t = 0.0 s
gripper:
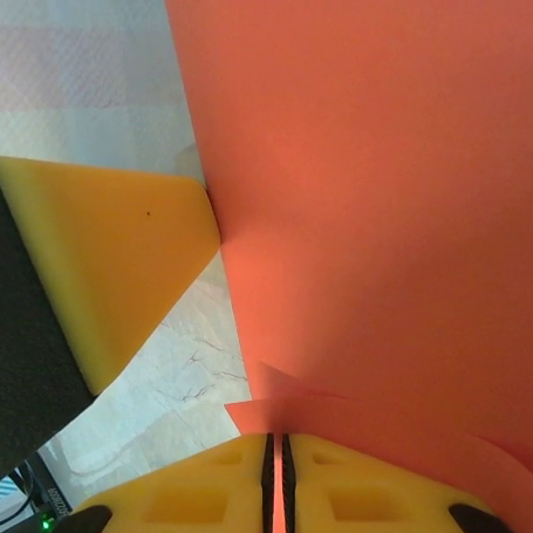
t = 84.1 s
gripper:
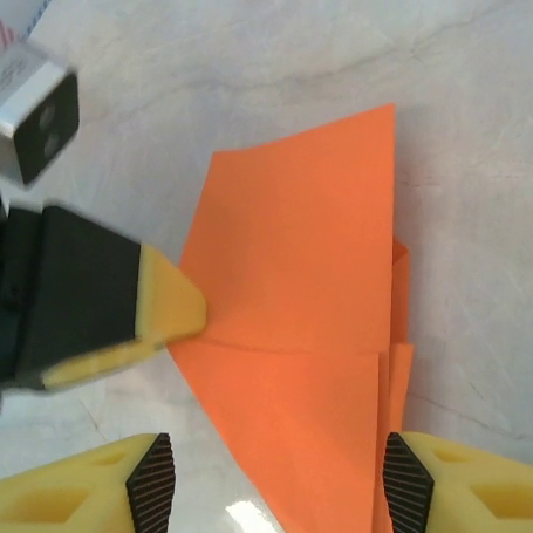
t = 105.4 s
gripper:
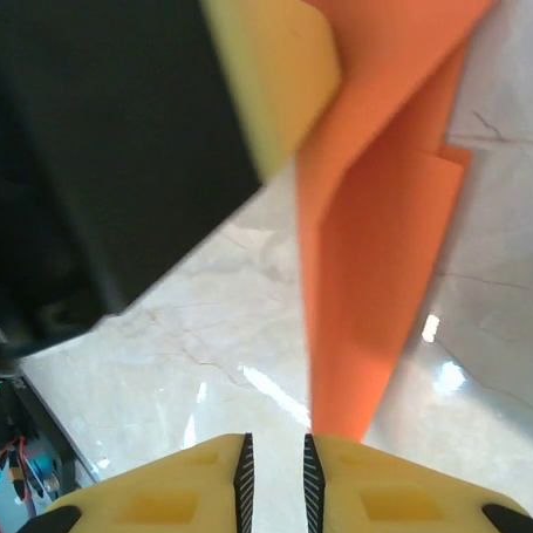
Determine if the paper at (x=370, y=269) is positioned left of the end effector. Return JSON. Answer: {"answer": false}
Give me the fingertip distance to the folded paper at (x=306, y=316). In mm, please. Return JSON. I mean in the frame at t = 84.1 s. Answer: {"answer_mm": 91}
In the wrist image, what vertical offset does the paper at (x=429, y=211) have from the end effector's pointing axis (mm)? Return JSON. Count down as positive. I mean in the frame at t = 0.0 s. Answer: {"down_mm": -55}
